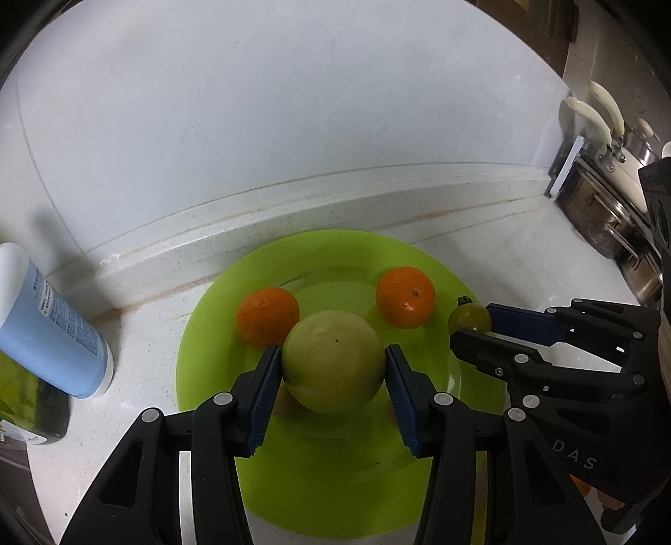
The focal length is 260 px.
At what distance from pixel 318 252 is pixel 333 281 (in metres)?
0.027

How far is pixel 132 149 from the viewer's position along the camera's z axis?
0.357 ft

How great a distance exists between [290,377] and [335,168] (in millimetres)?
166

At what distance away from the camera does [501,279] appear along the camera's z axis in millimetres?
229

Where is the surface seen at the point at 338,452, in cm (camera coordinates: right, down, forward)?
(0.4, 9.9, 12.9)

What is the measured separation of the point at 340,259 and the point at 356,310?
0.149 ft

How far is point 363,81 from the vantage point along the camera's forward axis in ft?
0.468

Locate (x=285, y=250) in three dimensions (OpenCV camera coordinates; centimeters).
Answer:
(-3.7, -2.7, 20.3)

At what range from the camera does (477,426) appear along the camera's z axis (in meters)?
0.065

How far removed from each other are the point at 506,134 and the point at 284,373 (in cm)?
36.9

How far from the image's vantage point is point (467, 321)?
13.3cm

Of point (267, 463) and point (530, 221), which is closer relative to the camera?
point (267, 463)

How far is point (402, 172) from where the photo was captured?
8.94 inches

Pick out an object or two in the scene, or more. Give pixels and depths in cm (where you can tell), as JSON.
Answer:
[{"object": "green plate", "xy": [336, 482], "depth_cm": 11.4}, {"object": "large pale green round fruit", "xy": [334, 363], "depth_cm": 9.6}, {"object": "metal pot", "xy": [608, 218]}]

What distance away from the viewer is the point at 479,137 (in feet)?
0.748

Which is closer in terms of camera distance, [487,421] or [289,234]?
[487,421]

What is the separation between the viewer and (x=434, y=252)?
0.243 meters

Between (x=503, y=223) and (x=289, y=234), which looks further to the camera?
(x=503, y=223)
